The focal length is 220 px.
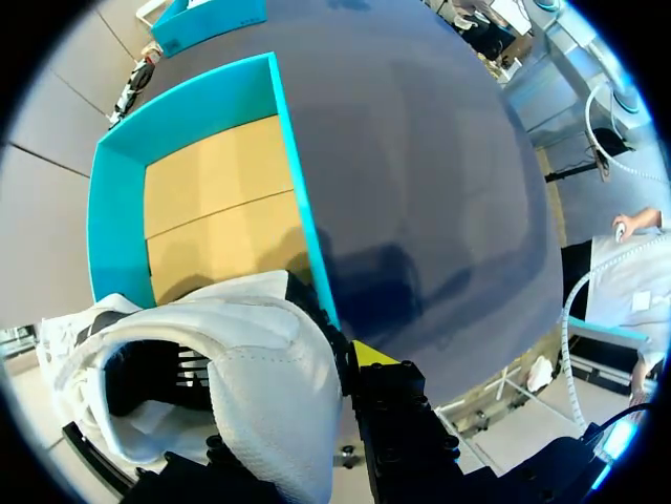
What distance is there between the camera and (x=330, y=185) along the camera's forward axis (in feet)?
1.048

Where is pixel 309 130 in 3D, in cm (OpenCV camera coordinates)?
(-3.9, -20.5, 31.8)

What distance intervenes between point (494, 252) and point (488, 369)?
0.815ft

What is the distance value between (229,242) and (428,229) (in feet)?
1.009

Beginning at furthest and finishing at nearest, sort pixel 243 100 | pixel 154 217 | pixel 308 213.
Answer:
pixel 154 217, pixel 243 100, pixel 308 213

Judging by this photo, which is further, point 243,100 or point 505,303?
point 505,303

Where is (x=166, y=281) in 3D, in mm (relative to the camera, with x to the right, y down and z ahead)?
(-273, 41, 285)

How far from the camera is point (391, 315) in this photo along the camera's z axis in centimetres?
32.5

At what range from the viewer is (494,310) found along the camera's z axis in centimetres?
34.5

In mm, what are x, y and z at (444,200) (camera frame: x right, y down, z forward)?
(188, -97, 337)

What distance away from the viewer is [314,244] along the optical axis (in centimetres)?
17.6

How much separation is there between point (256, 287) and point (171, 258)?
281 millimetres

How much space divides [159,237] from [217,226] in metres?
0.117

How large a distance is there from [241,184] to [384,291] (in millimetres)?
269

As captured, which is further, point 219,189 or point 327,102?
point 327,102

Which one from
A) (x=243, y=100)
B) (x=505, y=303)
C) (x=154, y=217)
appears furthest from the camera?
(x=505, y=303)

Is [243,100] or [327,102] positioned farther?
[327,102]

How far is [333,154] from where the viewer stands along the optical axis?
0.321 m

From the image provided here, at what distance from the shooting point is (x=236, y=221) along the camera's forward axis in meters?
0.301

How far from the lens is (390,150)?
0.330 metres

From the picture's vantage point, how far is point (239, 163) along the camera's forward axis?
30.2cm

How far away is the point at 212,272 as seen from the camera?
296mm

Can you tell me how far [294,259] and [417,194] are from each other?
0.220 meters
